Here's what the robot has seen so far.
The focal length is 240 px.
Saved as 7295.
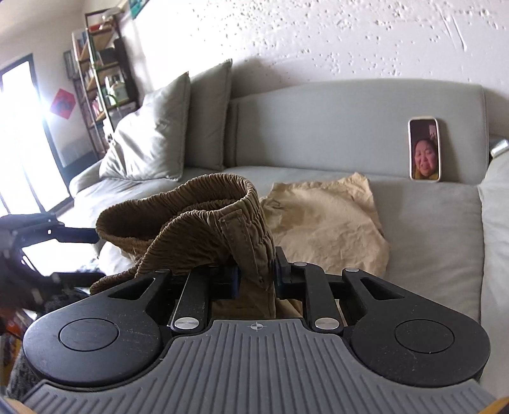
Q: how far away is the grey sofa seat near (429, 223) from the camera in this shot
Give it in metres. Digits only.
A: 0.373
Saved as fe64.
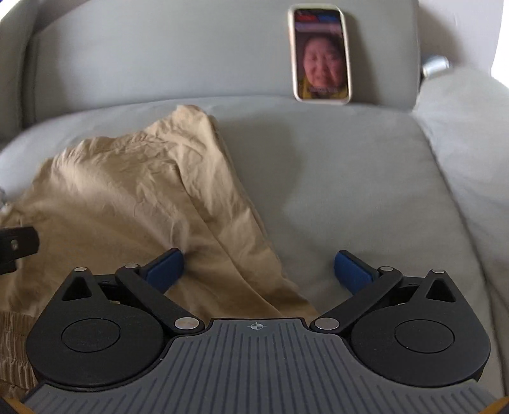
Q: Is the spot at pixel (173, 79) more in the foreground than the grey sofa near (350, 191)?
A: no
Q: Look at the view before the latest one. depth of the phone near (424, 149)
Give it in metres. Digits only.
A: 0.461
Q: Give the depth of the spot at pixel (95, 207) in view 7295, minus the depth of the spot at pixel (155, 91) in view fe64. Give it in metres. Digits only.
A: 0.549
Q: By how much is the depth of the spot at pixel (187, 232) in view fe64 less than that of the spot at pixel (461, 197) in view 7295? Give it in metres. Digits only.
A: 0.268
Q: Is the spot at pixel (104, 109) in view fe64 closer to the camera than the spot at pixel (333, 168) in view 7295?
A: yes
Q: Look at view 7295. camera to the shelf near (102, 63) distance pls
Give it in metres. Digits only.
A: 1.501
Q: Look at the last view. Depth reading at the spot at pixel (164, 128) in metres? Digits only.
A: 0.199
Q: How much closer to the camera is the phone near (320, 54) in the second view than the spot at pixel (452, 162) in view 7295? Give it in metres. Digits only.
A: 0.173
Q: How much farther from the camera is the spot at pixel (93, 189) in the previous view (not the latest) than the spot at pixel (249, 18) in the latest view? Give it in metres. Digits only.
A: 0.908
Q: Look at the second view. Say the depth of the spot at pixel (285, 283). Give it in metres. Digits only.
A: 0.115
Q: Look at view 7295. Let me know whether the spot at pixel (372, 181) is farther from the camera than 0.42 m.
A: yes
